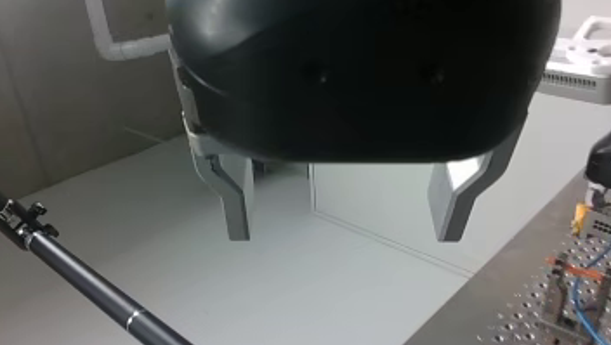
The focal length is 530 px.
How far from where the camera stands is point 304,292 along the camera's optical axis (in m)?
1.591

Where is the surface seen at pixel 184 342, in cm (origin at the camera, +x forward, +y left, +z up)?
(52.4, 12.1, -17.1)

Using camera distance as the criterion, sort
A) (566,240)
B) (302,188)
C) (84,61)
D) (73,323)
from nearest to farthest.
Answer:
(566,240) < (73,323) < (302,188) < (84,61)

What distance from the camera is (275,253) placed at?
1.778 m

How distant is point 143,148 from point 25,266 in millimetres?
952

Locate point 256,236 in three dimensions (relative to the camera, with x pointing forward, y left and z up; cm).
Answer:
(188.0, 17.7, -23.0)

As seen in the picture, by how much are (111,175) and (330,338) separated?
4.729 ft

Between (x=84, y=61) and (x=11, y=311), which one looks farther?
(x=84, y=61)

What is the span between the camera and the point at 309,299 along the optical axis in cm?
156.2

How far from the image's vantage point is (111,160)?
2.553 meters

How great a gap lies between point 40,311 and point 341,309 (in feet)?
3.018

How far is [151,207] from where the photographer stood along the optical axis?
2.119 m

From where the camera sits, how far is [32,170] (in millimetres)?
2302

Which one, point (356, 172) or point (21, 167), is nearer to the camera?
point (356, 172)

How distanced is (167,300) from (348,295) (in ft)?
1.809

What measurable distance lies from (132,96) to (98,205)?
616 millimetres

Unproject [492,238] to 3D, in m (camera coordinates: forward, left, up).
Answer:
(1.476, -0.522, -0.185)

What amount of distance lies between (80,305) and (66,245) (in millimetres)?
375

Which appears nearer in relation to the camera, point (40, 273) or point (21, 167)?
point (40, 273)

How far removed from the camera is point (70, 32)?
2.258 metres

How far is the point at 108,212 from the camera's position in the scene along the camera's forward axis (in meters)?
2.115

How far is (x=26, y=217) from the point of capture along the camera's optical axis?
721mm

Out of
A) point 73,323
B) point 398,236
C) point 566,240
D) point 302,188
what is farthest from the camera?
point 302,188
